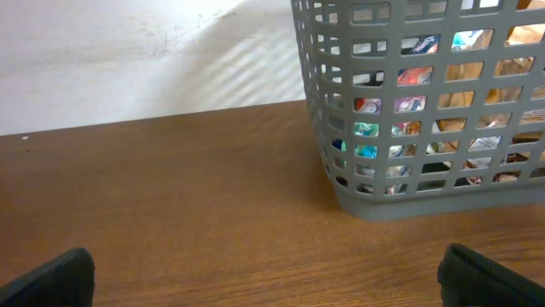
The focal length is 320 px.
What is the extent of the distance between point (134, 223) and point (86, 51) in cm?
35.9

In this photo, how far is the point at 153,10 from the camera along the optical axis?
529 millimetres

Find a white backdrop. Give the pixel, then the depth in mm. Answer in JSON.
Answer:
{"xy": [116, 45], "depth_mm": 554}

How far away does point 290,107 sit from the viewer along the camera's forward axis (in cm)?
59.8

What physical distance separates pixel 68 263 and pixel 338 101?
0.233m

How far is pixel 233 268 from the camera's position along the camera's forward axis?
303mm

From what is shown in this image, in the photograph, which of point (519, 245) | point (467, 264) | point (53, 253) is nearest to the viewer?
point (467, 264)

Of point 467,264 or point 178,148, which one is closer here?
point 467,264

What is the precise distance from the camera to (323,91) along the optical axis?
0.885 feet

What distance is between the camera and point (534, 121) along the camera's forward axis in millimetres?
261

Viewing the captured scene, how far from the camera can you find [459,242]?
0.299 meters

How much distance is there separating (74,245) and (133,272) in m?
0.092

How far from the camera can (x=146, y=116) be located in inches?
24.58

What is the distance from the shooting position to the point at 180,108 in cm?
62.1

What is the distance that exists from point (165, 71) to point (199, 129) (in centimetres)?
12.9

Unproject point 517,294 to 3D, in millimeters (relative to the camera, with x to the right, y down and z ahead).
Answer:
(52, 30, 65)

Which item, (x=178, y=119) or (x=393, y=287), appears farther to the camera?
(x=178, y=119)

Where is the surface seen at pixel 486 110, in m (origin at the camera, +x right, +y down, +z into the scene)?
(0.170, -0.034, 0.244)

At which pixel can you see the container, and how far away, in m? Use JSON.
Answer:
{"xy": [437, 196], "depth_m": 0.313}
